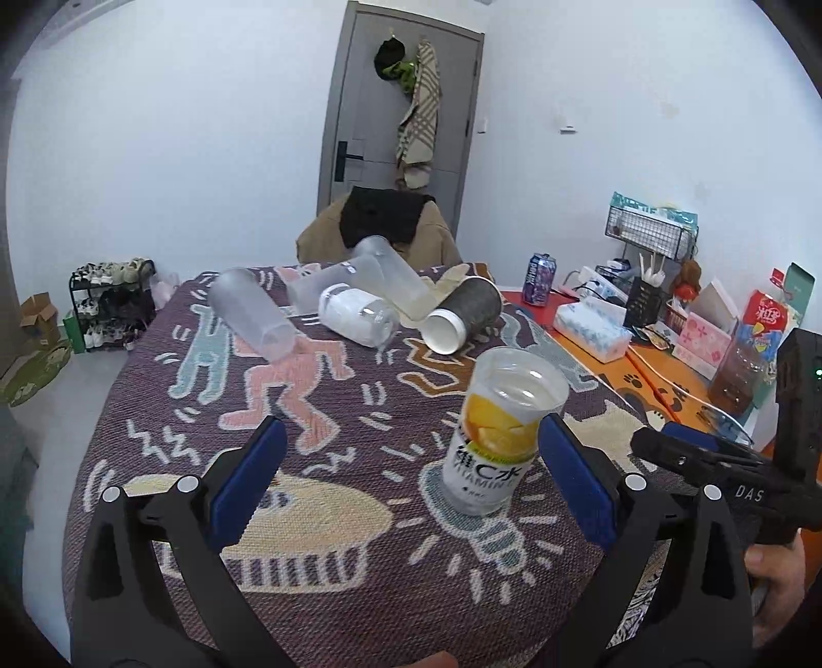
Q1. depth from camera for the dark paper cup located at x=472, y=307
Report lengths in metres. Digits only.
A1. 0.456

Q2. I need the width of the dark paper cup located at x=472, y=307. Report lengths in metres. Digits only.
A2. 0.068

Q3. What distance is the patterned cloth located at x=352, y=560 from the camera at? Report lengths in metres. Digits only.
A3. 0.182

Q4. What's the straight distance from the dark paper cup located at x=472, y=307 over to the patterned cloth located at x=352, y=560? Report lengths in metres. Digits only.
A4. 0.364

Q5. What's the depth to the frosted cup located at x=238, y=298? Report lengths in metres. Digits only.
A5. 0.389

